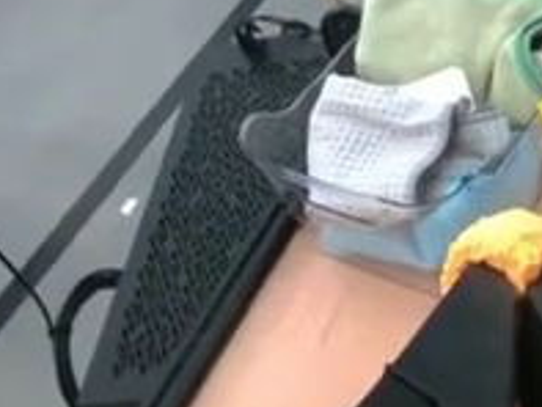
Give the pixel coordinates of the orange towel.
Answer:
(496,237)

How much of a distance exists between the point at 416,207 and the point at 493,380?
0.475 meters

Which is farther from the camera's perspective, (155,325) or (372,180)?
(155,325)

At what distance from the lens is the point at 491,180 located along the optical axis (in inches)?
21.37

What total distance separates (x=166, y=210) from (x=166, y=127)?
42.64 inches

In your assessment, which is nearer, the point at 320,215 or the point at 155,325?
the point at 320,215

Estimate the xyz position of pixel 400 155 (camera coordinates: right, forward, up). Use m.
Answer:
(0.083, 0.558, 0.031)

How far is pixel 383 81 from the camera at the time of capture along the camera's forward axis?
2.055 ft

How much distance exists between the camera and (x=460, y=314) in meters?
0.086

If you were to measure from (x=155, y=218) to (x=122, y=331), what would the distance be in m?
0.160

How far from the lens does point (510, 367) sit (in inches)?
2.96

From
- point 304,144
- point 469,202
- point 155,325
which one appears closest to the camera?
point 469,202

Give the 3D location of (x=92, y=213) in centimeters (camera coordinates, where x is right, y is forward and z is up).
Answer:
(-38.2, 208.1, -1.8)

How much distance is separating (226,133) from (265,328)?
612 mm

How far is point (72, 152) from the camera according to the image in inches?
88.77

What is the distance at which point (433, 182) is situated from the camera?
55.3cm

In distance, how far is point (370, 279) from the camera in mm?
604

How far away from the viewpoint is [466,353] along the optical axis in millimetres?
77
